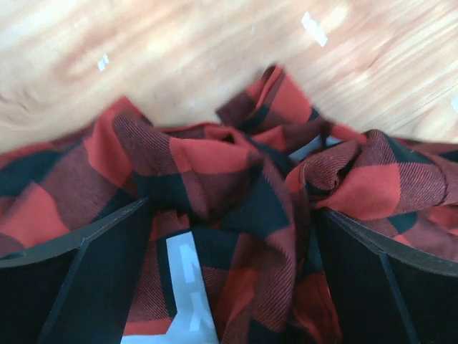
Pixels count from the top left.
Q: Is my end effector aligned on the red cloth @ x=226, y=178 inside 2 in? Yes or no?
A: yes
